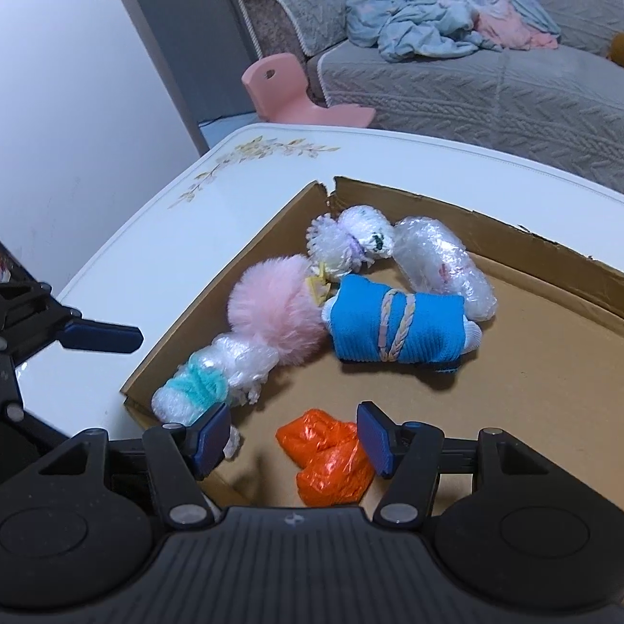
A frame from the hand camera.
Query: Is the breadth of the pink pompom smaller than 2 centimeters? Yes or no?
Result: No
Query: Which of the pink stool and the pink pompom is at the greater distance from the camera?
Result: pink stool
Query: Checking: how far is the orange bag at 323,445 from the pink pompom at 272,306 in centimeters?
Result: 8.4
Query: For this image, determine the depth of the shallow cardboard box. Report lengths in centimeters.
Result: 17.1
